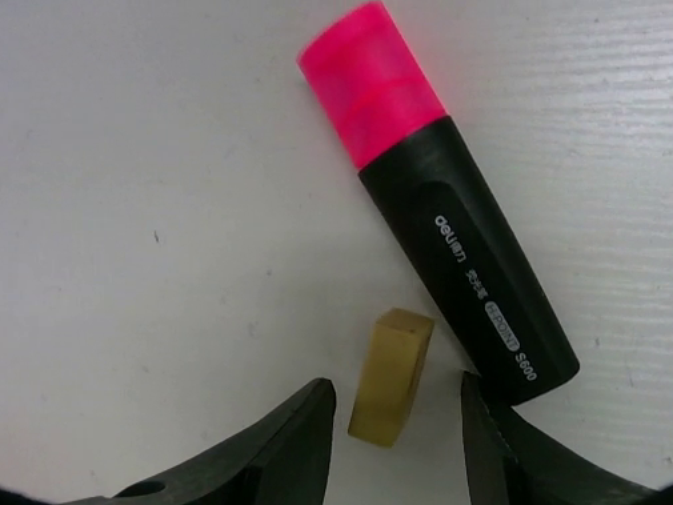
the pink-capped black highlighter longest visible dimension: 0.10 m
the tan eraser camera depth: 0.13 m
the pink-capped black highlighter observed depth: 0.13 m
spatial distance the tan eraser seen at column 391, row 375 to the pink-capped black highlighter seen at column 420, row 175: 0.05 m
